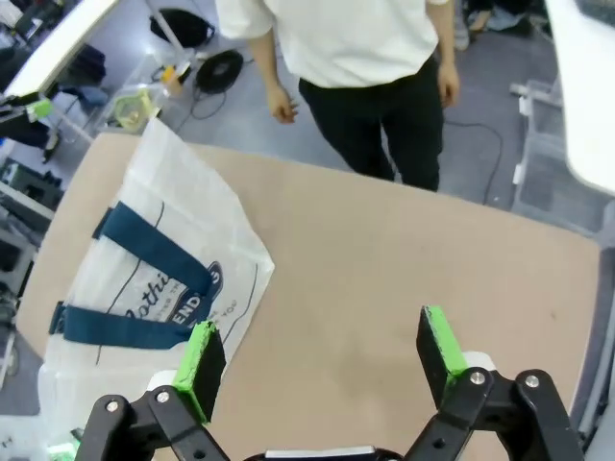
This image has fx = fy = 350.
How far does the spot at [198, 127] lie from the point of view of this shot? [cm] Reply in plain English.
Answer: The depth of the spot at [198, 127] is 197.0 centimetres.
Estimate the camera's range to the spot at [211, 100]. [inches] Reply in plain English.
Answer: The camera sees the spot at [211, 100] at a depth of 80.1 inches.
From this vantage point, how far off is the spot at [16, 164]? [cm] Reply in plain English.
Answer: Measured from the camera, the spot at [16, 164] is 185.7 centimetres away.
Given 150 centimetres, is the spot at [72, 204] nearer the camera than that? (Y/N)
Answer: Y
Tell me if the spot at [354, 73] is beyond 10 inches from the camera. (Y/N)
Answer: Y
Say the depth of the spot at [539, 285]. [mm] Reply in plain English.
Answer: The distance from the camera to the spot at [539, 285] is 443 millimetres.
